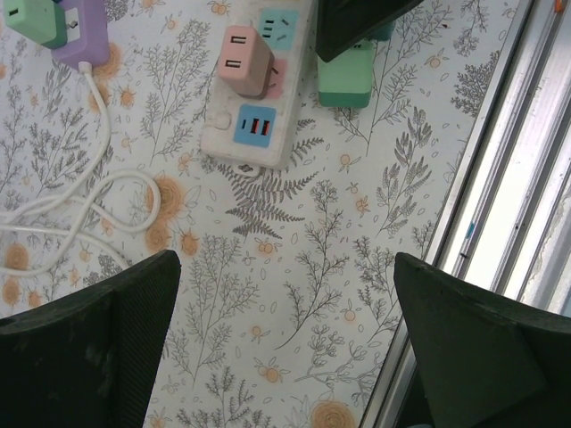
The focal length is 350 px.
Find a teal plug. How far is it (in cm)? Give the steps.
Position in the image: (343, 78)
Edges: (318, 74), (372, 74)
Size in the image = 372 − 318 = 54 px
True size ≈ 4.3 cm
Depth = focal length × true size ÷ size in the image = 350 × 4.3 ÷ 54 = 27.9 cm
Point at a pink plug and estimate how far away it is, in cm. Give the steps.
Position in the image: (246, 58)
Edges: (238, 94), (253, 28)
Size in the image = √((253 − 238)² + (94 − 28)²) = 68 px
True size ≈ 5.0 cm
Depth = focal length × true size ÷ size in the image = 350 × 5.0 ÷ 68 = 25.7 cm
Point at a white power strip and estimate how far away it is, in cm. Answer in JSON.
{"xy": [284, 22], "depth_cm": 29.4}
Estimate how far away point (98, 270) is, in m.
0.385
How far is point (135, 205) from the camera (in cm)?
37.1
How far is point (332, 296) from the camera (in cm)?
30.9
